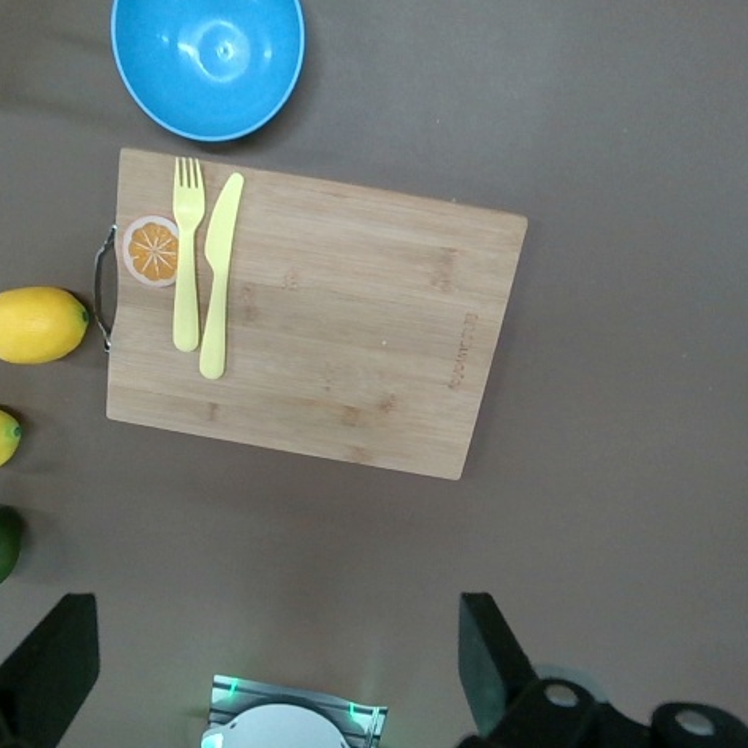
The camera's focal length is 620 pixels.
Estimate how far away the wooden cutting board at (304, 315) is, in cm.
52.4
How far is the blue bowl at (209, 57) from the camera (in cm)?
44.0
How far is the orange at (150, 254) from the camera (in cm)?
51.1
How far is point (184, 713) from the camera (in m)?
0.680
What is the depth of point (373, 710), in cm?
66.4
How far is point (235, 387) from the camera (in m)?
0.545
